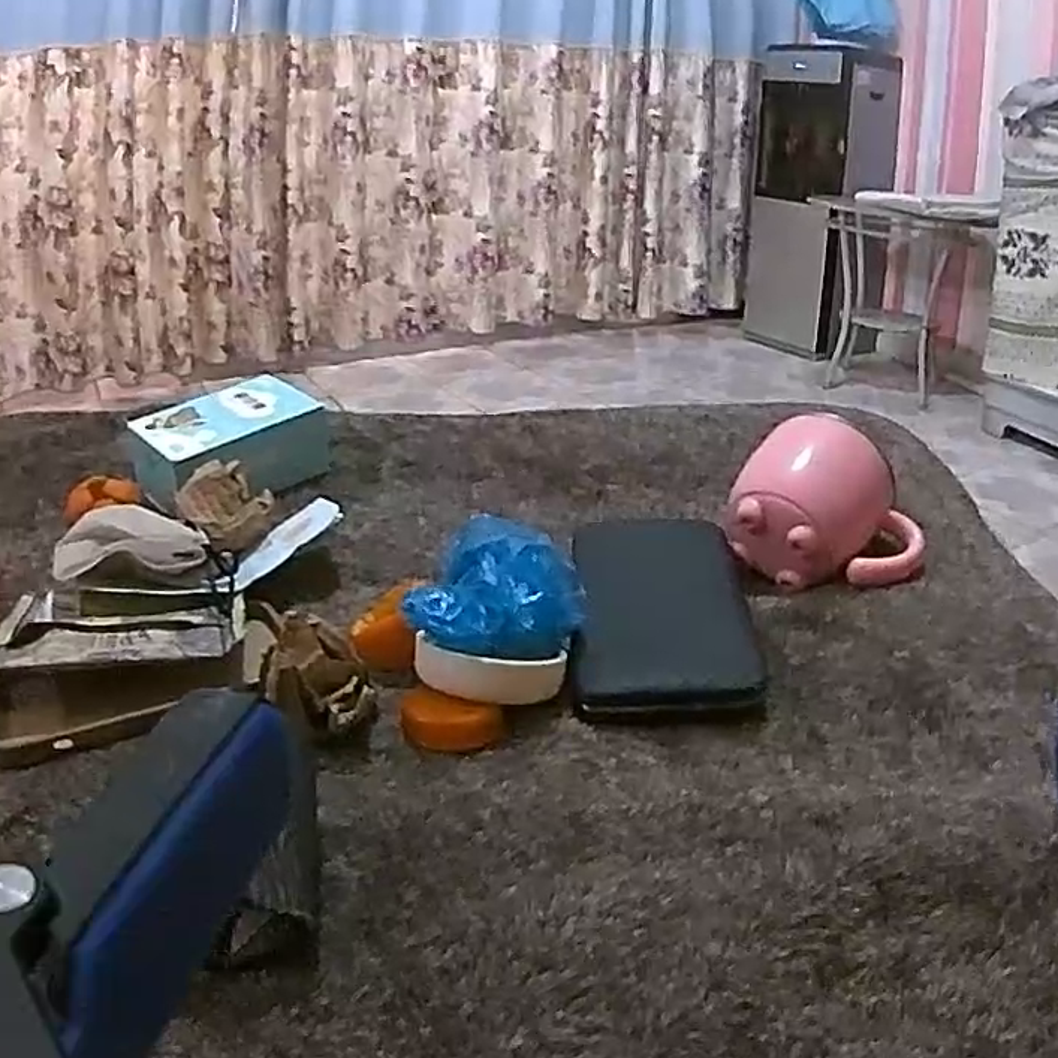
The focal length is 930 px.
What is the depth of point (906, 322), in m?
2.768
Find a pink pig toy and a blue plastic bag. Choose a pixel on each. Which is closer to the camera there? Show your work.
Pink pig toy: at (813, 491), depth ≈ 46.0 cm
Blue plastic bag: at (505, 600), depth ≈ 35.0 cm
Compare the depths: 35.0 < 46.0
Closer to the camera: blue plastic bag
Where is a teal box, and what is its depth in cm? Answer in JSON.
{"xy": [256, 424], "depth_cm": 51.1}
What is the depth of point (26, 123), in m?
1.859
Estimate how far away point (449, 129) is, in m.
2.623
